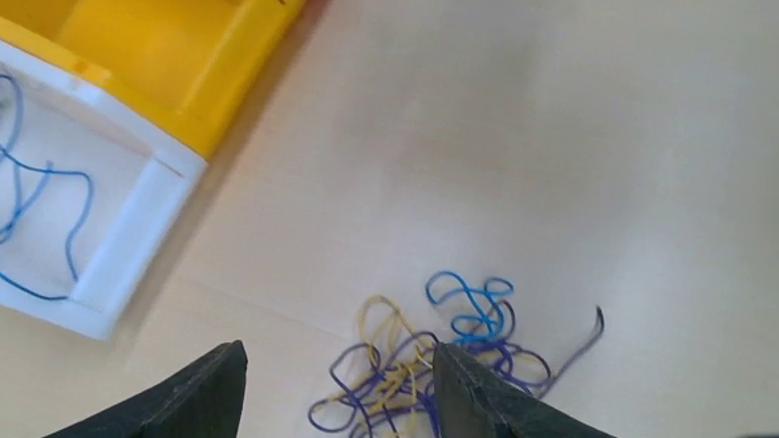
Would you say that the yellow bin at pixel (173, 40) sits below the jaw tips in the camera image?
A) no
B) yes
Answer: A
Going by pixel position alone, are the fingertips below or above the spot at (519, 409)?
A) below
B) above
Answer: B
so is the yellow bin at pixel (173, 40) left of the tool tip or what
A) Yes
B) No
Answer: A
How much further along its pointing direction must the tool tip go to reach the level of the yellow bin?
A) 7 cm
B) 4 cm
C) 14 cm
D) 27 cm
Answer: D
